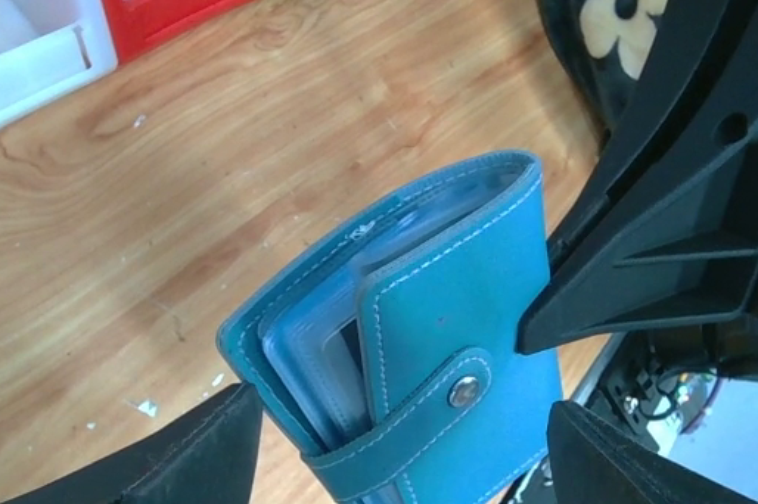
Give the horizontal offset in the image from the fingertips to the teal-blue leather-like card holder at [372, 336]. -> left: 7 mm
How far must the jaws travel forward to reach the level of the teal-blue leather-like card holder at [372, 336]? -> approximately 6 mm
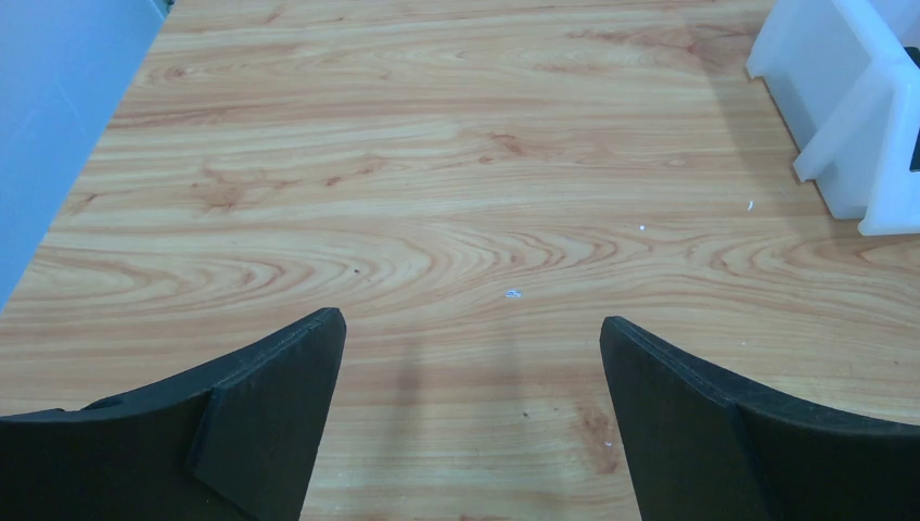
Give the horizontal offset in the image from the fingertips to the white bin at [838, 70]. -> right: 190 mm
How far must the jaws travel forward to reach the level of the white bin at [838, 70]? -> approximately 154 mm
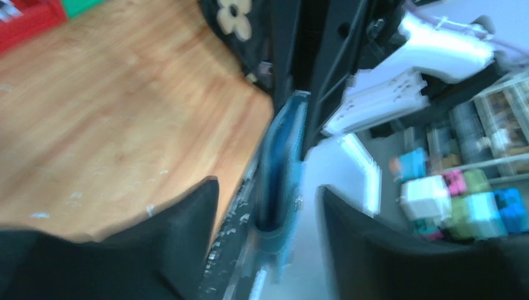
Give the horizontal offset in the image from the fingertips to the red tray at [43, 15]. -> left: 290 mm
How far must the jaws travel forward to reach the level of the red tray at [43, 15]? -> approximately 261 mm
